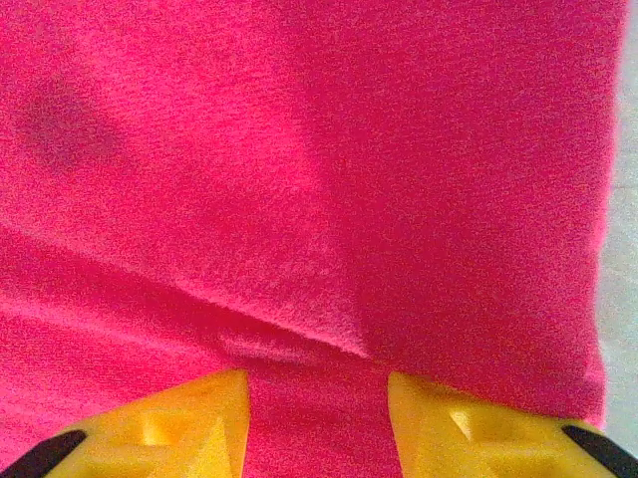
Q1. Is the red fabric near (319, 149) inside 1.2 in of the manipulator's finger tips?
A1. no

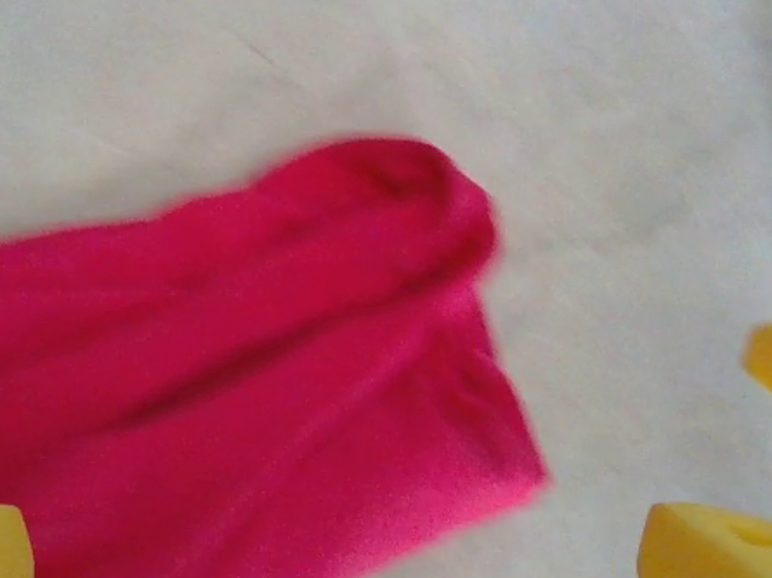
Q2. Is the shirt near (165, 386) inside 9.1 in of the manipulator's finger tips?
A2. yes

